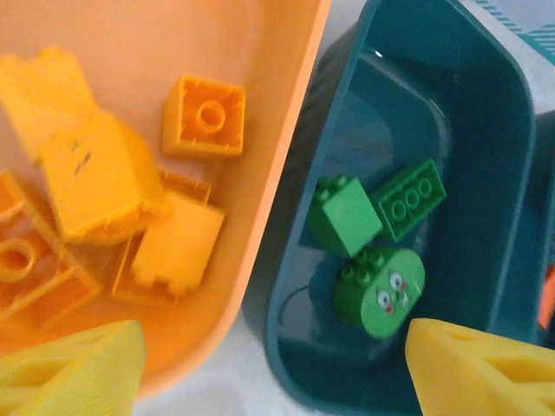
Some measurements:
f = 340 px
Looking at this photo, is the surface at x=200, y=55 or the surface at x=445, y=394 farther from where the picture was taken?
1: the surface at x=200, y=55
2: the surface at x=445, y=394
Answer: 1
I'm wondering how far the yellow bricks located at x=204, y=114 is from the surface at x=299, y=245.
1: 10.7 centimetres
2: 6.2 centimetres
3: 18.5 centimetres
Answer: 1
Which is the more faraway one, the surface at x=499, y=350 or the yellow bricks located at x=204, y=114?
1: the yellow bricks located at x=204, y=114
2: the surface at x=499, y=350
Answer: 1
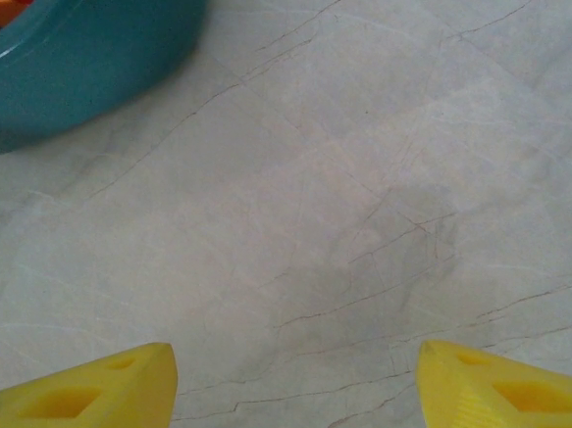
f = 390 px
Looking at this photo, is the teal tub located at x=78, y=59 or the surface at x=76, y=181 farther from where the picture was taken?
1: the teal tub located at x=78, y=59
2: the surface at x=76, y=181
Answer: 2
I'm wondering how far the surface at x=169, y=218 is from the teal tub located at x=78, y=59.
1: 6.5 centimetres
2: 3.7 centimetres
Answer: 1
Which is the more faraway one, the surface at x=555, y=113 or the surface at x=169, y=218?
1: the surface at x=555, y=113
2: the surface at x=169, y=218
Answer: 2
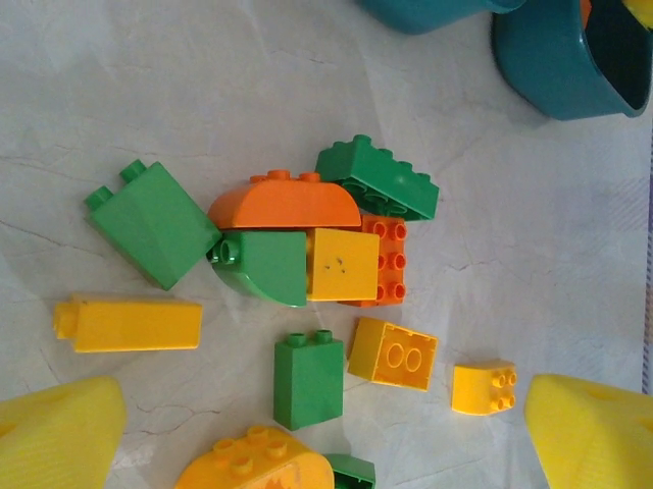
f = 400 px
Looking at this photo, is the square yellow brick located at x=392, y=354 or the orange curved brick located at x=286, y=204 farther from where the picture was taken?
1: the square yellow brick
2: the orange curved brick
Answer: 1
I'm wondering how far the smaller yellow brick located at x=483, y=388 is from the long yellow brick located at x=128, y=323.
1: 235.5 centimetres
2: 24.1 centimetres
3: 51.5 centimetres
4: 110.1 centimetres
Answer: 2
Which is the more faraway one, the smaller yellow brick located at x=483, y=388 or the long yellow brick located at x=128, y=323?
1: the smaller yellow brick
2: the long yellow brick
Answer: 1
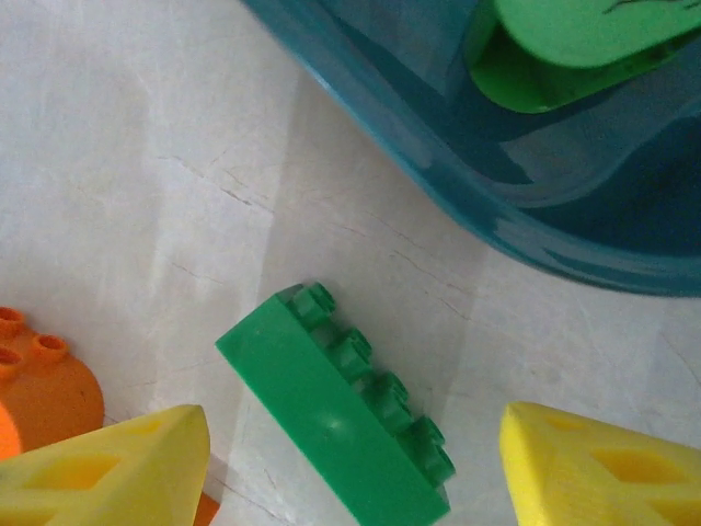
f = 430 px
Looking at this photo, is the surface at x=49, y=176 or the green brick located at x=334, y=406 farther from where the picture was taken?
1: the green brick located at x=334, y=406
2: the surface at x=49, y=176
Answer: 2
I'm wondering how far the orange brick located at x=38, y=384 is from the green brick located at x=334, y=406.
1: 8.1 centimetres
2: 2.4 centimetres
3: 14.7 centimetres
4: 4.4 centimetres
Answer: 1
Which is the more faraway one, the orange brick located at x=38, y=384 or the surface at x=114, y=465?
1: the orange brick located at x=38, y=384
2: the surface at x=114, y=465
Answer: 1
